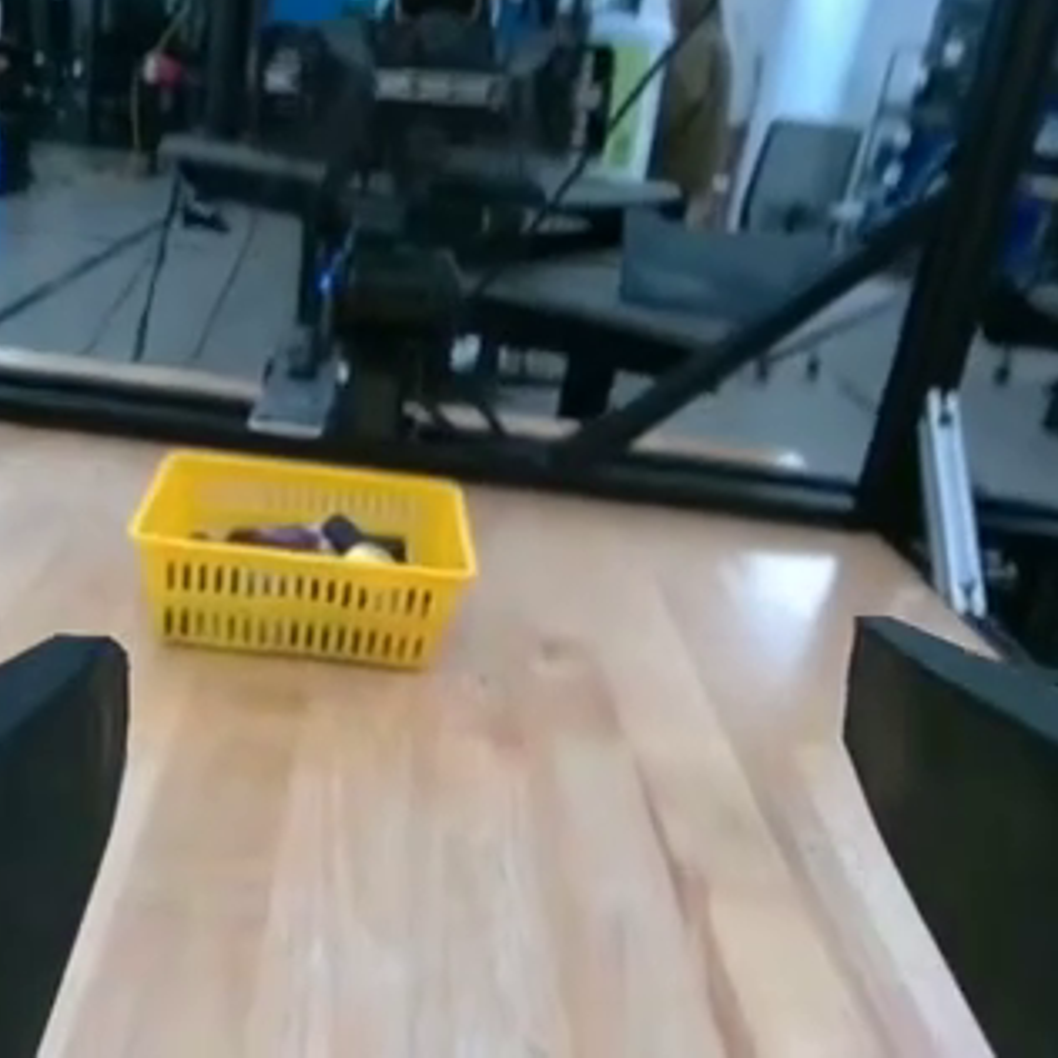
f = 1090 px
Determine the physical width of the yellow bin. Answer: approx. 0.143 m
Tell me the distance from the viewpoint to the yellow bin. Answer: approx. 0.477 m
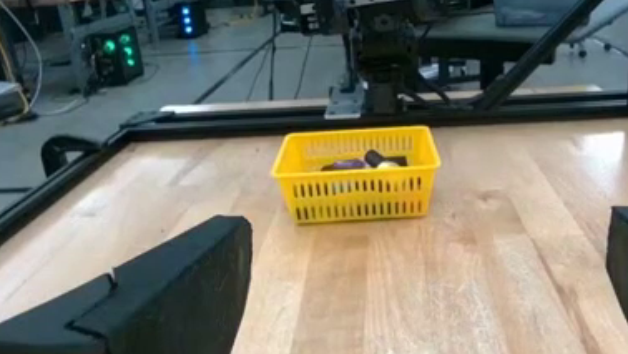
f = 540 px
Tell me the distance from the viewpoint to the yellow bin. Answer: approx. 0.489 m
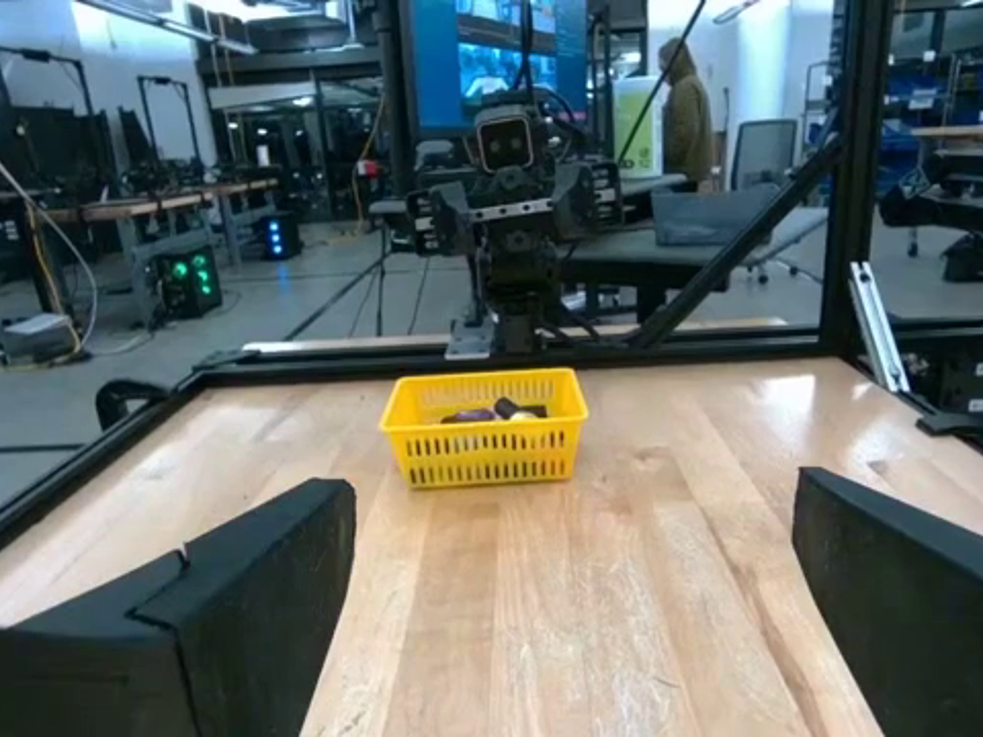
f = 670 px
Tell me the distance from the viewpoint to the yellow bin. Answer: approx. 0.488 m
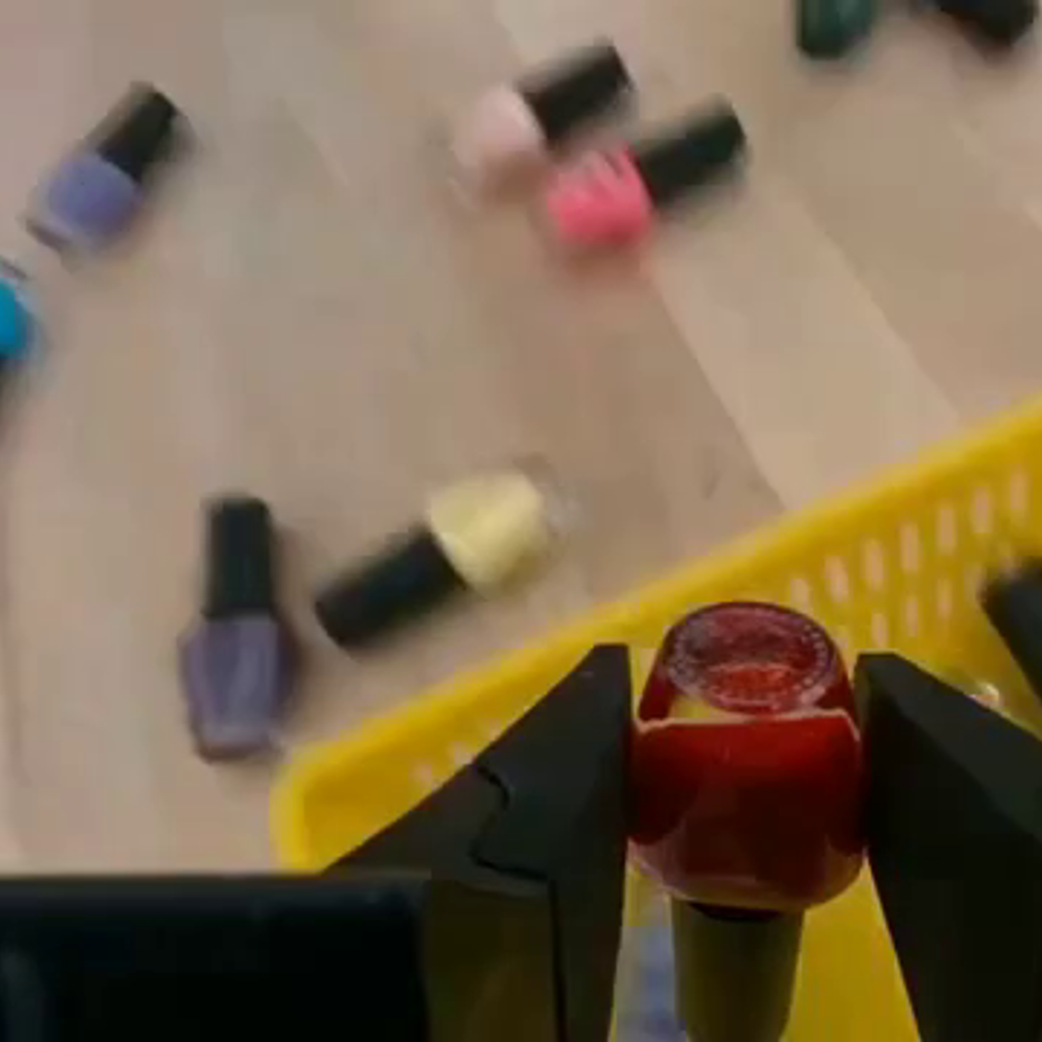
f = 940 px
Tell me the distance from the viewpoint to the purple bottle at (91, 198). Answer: approx. 0.288 m
